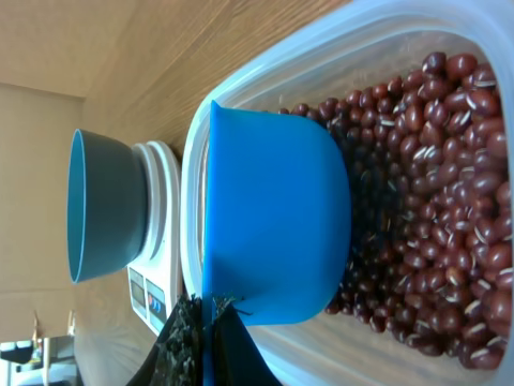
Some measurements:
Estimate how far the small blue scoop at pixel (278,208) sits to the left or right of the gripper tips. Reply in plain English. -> The side-to-side move that centers the gripper on the small blue scoop at pixel (278,208) is 0.020 m to the right.
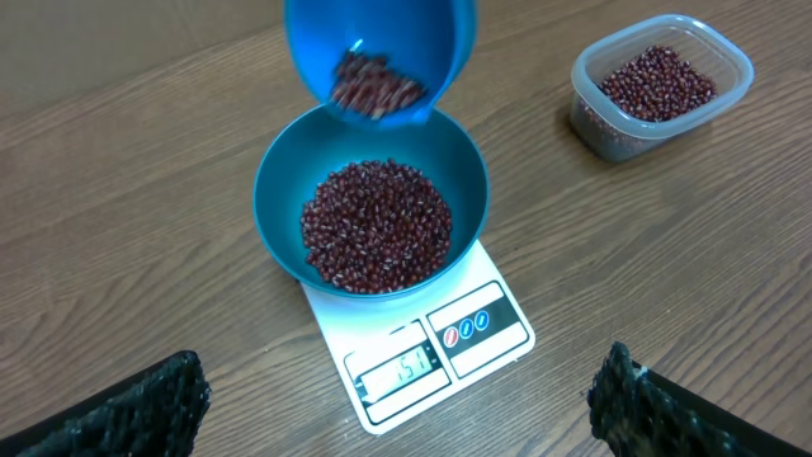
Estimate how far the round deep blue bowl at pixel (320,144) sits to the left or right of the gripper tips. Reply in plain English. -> The side-to-side move that centers the gripper on the round deep blue bowl at pixel (320,144) is 0.073 m to the left.
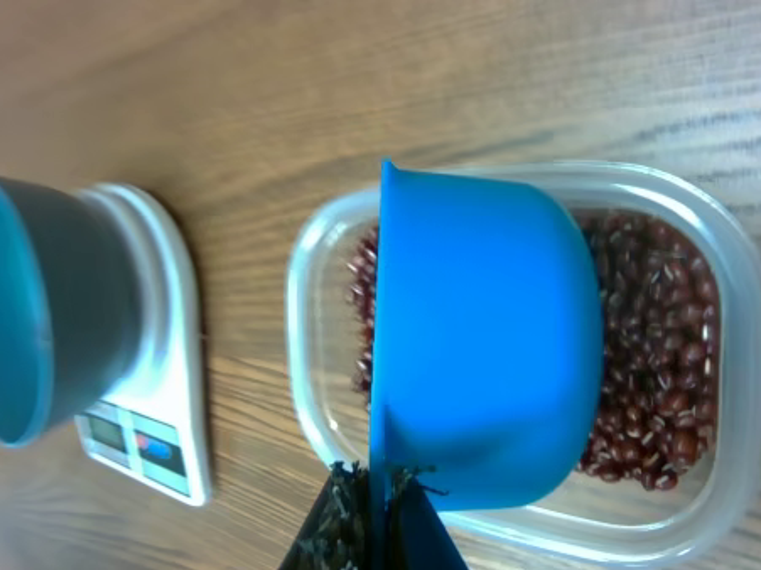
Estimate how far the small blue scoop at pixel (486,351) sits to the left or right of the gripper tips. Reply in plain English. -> The side-to-side move that centers the gripper on the small blue scoop at pixel (486,351) is 0.020 m to the right.
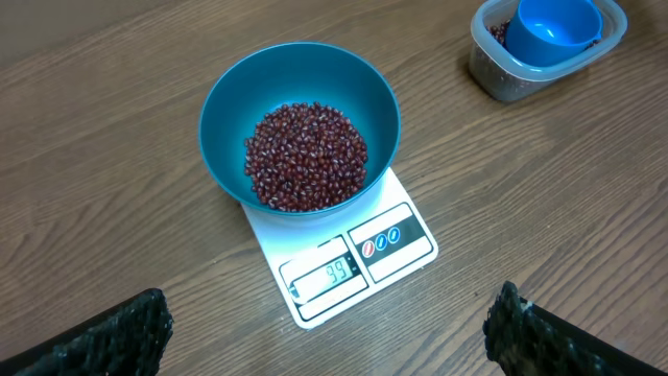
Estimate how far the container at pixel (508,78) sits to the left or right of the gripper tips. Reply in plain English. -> The side-to-side move that centers the gripper on the container at pixel (508,78) is 0.190 m to the right.
